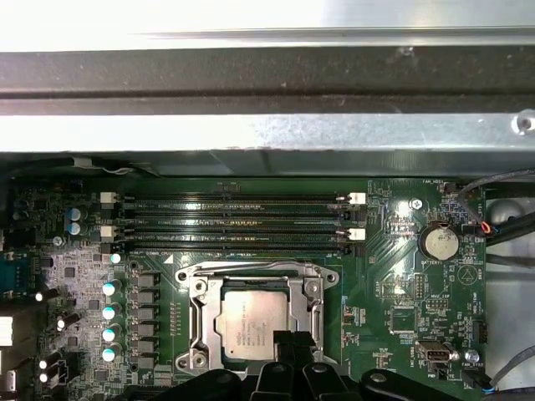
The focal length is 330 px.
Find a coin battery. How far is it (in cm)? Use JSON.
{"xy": [439, 242], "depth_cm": 19.9}
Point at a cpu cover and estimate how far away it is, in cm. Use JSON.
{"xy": [199, 313], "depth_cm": 20.6}
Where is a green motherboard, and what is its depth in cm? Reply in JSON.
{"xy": [393, 288], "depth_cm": 20.6}
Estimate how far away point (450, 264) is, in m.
0.205
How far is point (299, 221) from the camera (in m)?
0.207
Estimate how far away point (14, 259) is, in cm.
21.1
